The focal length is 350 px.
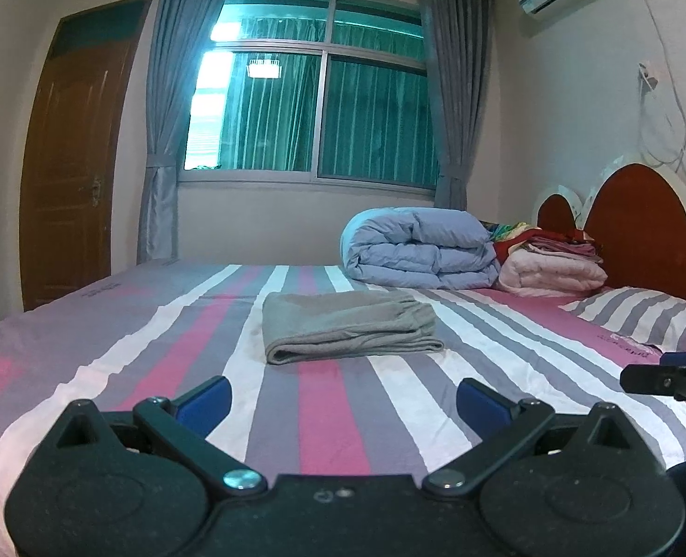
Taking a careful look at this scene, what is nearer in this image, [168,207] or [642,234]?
[642,234]

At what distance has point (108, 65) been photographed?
154.2 cm

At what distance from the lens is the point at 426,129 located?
2054 mm

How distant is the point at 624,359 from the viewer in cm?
50.1

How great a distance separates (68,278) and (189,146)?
1124 millimetres

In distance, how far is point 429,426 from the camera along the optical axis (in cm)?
31.2

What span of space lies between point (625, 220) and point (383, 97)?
1.584 meters

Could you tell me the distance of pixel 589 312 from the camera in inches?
32.41

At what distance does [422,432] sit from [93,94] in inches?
98.18

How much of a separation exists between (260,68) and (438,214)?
156.2cm

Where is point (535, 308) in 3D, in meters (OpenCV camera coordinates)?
(0.547, 0.080, 0.877)

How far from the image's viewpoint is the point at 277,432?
0.288 meters

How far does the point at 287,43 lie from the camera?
5.909 ft

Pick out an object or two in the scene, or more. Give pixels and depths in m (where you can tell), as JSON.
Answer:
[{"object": "red headboard", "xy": [643, 218]}, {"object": "striped pillow", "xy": [643, 315], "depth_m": 0.653}, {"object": "folded blue duvet", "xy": [418, 249], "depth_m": 1.114}, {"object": "grey pants", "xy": [347, 326], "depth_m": 0.504}, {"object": "striped bed", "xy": [325, 429], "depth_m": 0.300}]

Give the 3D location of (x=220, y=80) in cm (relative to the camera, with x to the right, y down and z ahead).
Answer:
(-76.0, -124.4, 180.6)

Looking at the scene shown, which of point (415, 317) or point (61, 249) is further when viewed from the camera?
point (61, 249)

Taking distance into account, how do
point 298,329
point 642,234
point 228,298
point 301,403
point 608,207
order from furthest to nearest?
point 608,207 > point 642,234 > point 228,298 > point 298,329 > point 301,403

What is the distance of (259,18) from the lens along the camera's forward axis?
1765 millimetres
